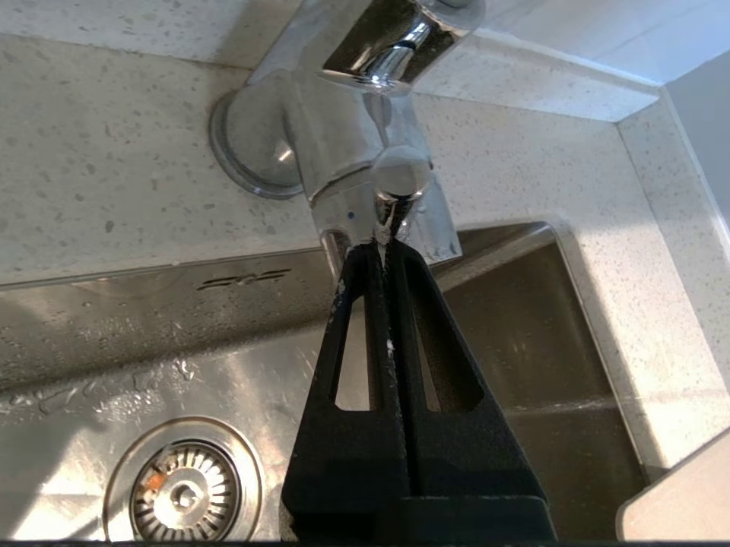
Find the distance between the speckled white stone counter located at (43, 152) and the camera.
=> approximately 17.3 centimetres
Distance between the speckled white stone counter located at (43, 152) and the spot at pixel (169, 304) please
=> approximately 9.4 centimetres
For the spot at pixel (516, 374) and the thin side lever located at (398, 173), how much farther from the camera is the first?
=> approximately 28.6 centimetres
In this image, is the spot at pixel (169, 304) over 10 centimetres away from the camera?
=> yes
